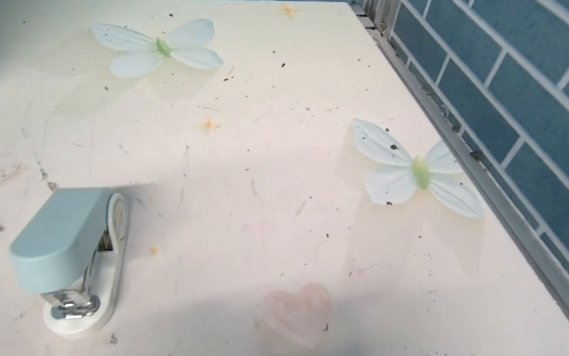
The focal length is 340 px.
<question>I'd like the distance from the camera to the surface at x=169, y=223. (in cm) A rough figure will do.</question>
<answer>21 cm</answer>
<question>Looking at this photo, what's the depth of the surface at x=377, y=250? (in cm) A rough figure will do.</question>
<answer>21 cm</answer>
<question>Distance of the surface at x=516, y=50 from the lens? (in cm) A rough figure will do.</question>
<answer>29 cm</answer>
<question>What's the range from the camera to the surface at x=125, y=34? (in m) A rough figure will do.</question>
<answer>0.33 m</answer>
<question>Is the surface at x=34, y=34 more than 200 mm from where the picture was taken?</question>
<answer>yes</answer>
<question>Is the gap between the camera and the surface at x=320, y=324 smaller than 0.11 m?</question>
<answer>no</answer>
